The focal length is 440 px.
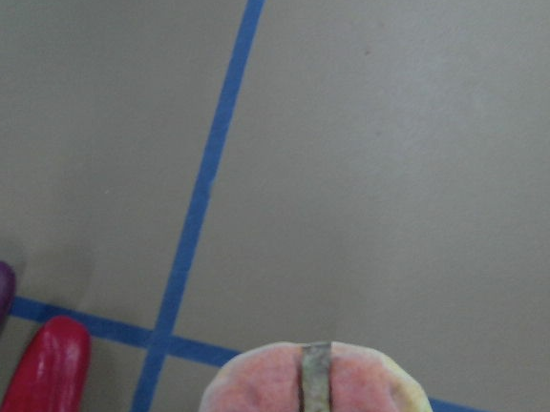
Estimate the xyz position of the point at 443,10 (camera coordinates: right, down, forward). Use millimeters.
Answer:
(103, -119, 266)

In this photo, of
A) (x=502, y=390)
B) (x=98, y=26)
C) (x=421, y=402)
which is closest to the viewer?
(x=421, y=402)

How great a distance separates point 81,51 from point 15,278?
0.129m

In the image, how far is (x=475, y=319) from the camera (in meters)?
0.229

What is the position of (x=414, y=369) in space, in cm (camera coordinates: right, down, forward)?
(7.0, 8.2, 22.3)

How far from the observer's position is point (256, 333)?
222 millimetres

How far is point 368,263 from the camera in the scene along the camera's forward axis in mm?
232

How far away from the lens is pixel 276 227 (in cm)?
23.3

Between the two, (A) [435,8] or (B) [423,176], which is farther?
(A) [435,8]

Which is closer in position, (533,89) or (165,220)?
(165,220)

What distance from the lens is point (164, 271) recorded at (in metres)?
0.225

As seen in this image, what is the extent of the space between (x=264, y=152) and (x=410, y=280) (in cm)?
10.3

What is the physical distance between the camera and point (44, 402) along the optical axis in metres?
0.188

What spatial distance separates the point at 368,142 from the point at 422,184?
3.8 cm

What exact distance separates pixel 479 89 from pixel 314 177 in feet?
0.370

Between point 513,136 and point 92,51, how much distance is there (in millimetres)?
245

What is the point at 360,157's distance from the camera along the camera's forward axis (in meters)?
0.244

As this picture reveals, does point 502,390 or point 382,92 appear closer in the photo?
point 502,390

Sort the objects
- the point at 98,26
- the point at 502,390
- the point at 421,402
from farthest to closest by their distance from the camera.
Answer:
the point at 98,26
the point at 502,390
the point at 421,402

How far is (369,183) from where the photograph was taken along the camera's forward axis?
24.1 cm

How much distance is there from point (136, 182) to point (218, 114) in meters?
0.058

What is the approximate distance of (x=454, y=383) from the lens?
0.222 meters

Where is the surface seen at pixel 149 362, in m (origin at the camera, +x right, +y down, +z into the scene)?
(-0.061, 0.077, 0.217)
